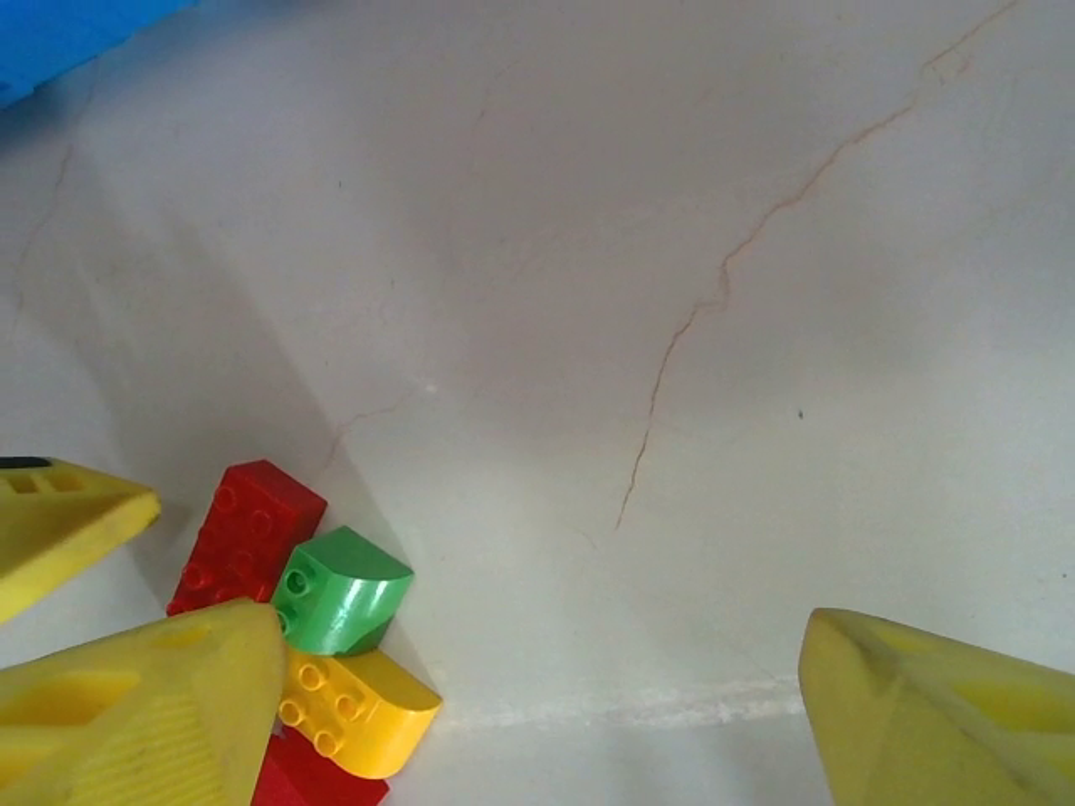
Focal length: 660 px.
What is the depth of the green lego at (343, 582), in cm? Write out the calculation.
Actual size ≈ 4.0 cm
Opposite edges: (306, 652), (365, 541)
Size in the image = sqrt((365 - 306)^2 + (652 - 541)^2) = 126 px
Distance = focal length * actual size / size in the image = 660 * 4.0 / 126 = 21.0 cm
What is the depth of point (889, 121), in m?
0.180
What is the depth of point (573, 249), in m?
0.208
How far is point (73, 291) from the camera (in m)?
0.270
